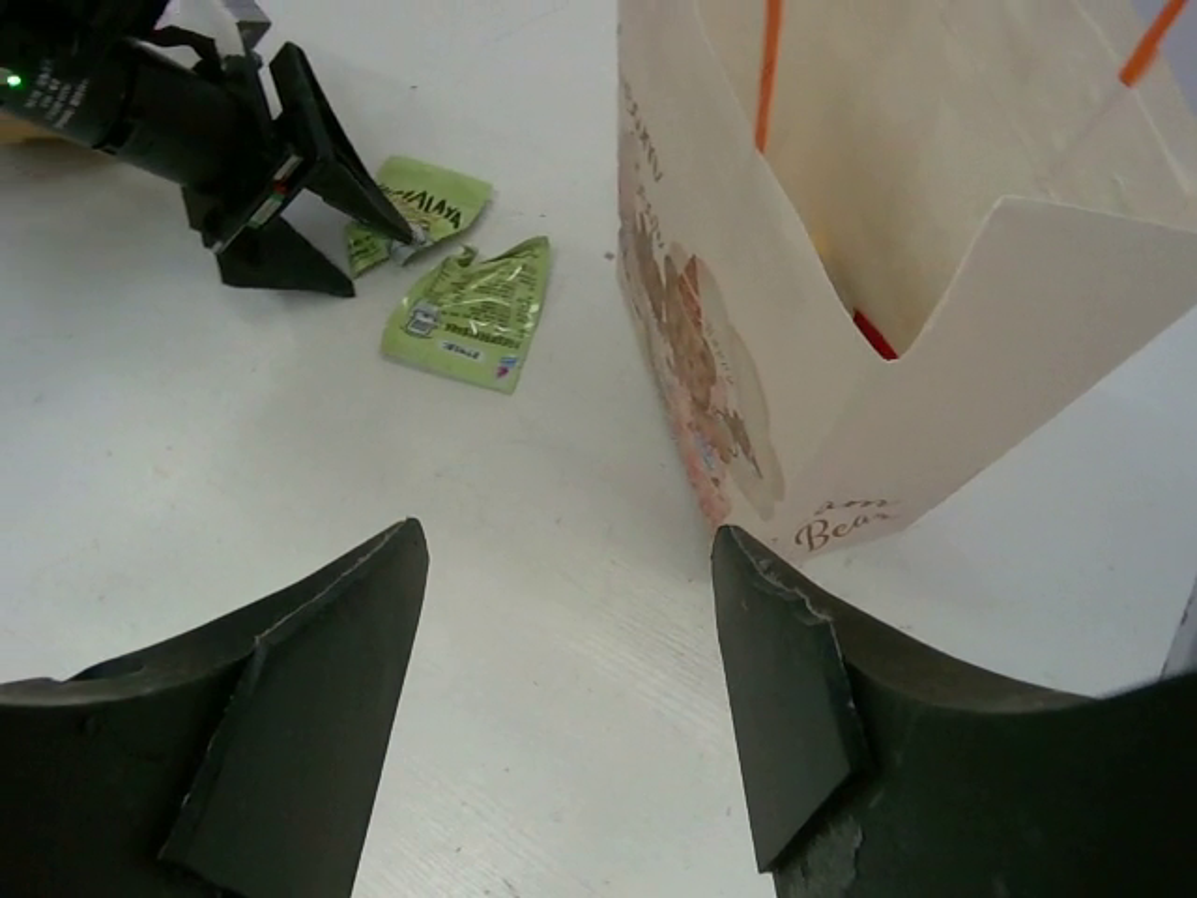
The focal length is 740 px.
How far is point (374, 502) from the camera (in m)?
0.432
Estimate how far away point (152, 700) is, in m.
0.061
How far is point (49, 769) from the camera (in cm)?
5.1
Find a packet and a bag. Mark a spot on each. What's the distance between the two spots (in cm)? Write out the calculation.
Packet: at (468, 318), depth ≈ 46.7 cm
Bag: at (962, 188), depth ≈ 27.1 cm
Gap across the image ≈ 21.9 cm
Depth gap = 46.7 - 27.1 = 19.6 cm
Straight-line distance = √(gap across the image² + depth gap²) = √(21.9² + 19.6²) = 29.4 cm
